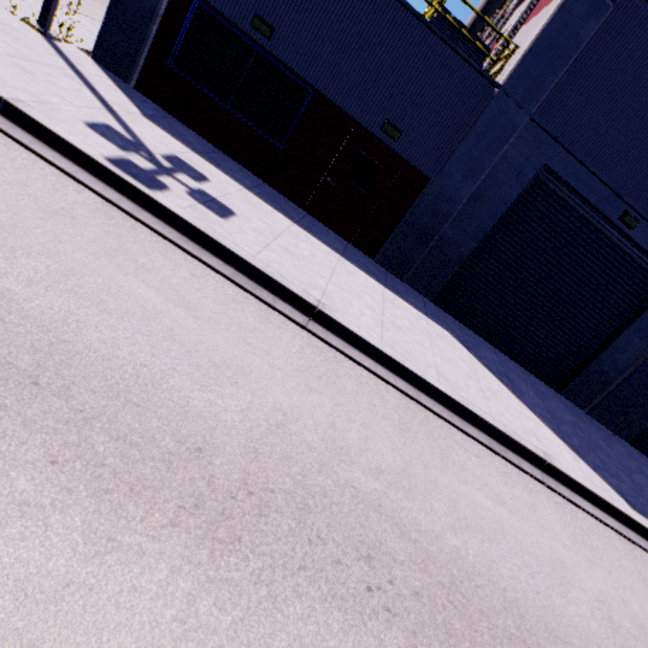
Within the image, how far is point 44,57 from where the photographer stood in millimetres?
9464

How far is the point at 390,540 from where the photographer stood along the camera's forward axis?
4.25 metres

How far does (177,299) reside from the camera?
5688mm

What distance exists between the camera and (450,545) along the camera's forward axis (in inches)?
185

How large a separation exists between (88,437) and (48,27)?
10922 mm

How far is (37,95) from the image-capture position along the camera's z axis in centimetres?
767

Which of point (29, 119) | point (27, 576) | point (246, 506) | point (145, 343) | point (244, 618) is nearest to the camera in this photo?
point (27, 576)

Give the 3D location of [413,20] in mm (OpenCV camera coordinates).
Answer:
(2032, -6632, 10454)

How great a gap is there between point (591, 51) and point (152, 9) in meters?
9.75

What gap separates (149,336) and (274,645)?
3.11 meters

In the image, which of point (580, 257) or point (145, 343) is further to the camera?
point (580, 257)

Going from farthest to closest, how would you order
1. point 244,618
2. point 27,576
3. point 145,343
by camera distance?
point 145,343, point 244,618, point 27,576

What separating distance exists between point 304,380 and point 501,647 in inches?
140

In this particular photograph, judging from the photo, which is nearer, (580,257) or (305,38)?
(305,38)

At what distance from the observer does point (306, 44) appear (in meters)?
10.9

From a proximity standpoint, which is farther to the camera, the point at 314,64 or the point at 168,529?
the point at 314,64

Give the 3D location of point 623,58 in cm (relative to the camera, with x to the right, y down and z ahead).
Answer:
(673, -590, 1004)

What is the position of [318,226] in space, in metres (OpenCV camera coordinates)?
(-0.08, -2.39, 11.68)

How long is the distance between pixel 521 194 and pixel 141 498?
1150cm

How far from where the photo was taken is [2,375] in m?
3.52

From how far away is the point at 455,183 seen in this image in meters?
11.3

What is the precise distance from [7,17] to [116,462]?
10.7m

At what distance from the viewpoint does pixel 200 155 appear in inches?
412
